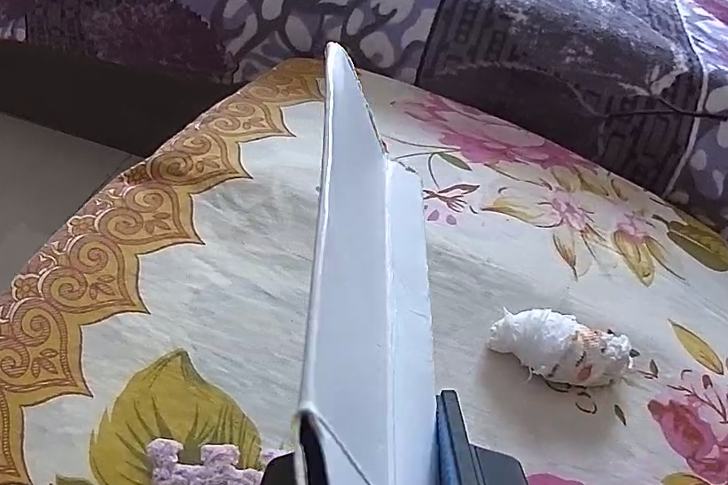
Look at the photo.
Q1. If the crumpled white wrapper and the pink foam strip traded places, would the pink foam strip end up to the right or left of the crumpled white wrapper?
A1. right

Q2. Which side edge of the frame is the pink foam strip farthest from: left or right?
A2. right

